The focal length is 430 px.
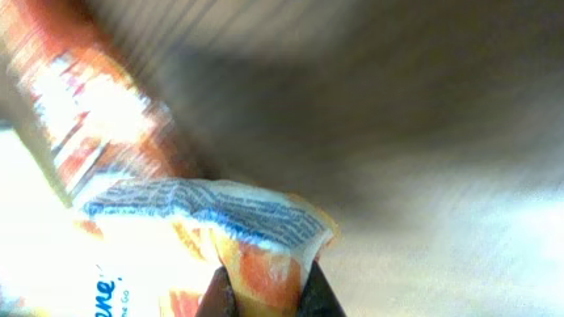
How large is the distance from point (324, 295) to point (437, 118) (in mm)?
41

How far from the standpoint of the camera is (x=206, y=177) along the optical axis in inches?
6.38

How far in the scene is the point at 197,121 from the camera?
14.3 centimetres

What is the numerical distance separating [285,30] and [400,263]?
0.071 m

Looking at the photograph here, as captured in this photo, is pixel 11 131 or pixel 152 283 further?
pixel 11 131

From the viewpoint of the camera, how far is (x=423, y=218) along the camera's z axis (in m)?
0.106

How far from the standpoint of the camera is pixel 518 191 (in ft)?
0.282

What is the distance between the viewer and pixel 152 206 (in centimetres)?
9.9

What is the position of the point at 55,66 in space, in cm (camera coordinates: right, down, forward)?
(-7.3, -3.0, 13.1)

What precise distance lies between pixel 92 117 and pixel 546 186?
0.418ft

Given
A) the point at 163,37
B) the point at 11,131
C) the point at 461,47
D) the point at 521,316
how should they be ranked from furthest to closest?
1. the point at 11,131
2. the point at 163,37
3. the point at 521,316
4. the point at 461,47

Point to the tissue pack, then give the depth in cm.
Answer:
(185, 252), 9.7 cm

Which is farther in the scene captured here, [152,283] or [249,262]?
[152,283]

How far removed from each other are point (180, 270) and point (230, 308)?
31 millimetres

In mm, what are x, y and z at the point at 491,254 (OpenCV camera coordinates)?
(47, 22, 100)

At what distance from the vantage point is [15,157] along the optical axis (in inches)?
12.09

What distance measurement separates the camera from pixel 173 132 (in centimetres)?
15.4

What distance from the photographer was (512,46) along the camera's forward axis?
71 mm
